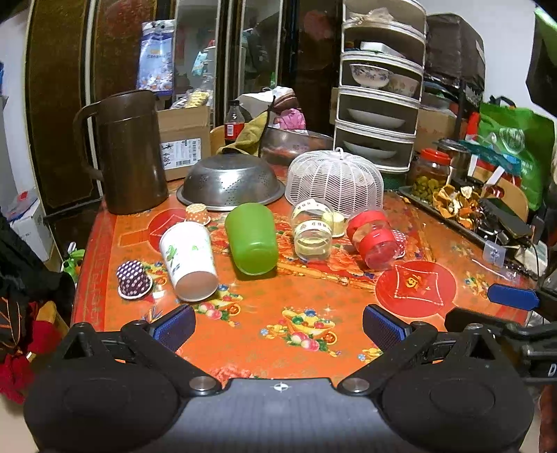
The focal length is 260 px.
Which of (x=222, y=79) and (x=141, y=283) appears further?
(x=222, y=79)

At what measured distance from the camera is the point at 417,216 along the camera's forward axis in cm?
55.0

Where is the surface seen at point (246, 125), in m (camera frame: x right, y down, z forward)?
(-0.095, -0.359, 0.707)

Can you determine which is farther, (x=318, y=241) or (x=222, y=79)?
(x=222, y=79)

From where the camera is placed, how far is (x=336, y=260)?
39.3 centimetres

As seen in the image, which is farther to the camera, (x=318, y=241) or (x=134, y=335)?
(x=318, y=241)

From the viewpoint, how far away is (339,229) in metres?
0.443

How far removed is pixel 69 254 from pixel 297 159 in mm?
1109

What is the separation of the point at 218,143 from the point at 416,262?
2.121ft

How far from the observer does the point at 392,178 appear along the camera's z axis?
2.134 feet

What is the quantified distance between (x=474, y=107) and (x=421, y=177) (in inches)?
28.45

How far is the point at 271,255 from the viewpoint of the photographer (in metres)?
0.333

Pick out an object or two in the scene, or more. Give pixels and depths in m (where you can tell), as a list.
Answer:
- upturned metal colander (229,183): 0.518 m
- tiered dish rack (379,104): 0.563 m
- white mesh food cover (334,183)
- brown pitcher (130,153): 0.446 m
- green plastic cup (251,239): 0.326 m
- white paper cup (188,260): 0.281 m

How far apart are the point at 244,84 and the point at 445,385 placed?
4.382 ft

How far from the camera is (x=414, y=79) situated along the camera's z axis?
515 mm

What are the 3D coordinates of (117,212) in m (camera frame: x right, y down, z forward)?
(-0.355, -0.075, 0.490)

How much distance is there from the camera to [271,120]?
0.721 m

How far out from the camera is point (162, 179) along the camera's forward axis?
1.746 feet
